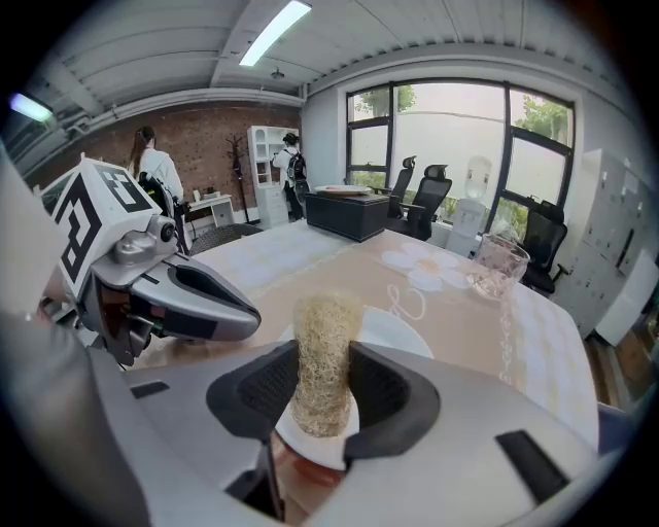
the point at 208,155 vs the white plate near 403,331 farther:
the point at 208,155
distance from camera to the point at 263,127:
6.7 ft
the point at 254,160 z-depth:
7.3 ft
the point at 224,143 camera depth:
6.4 ft
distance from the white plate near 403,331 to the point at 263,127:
11.0 ft
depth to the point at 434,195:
4.2 ft
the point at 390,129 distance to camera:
6.0 ft
